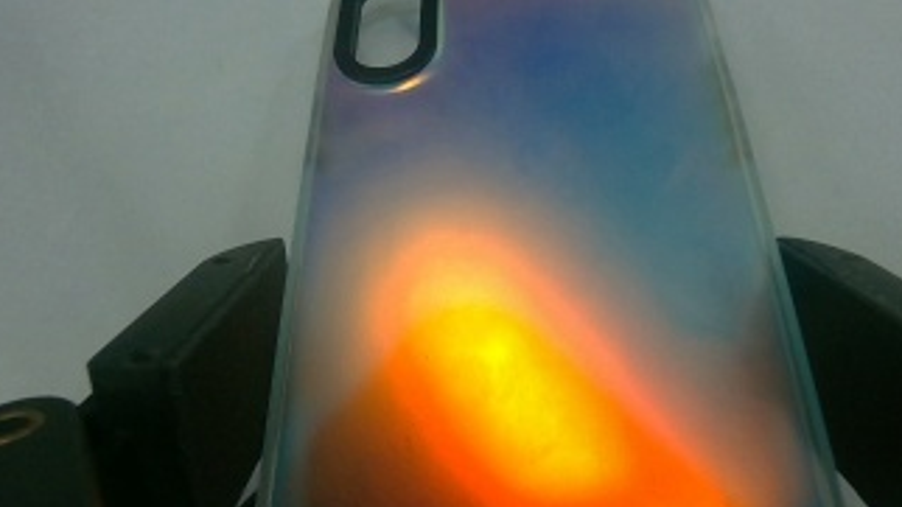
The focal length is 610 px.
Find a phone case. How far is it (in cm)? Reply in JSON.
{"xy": [547, 460], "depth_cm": 6.8}
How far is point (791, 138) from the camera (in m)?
0.118
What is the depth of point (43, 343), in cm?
10.9
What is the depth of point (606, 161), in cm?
8.6
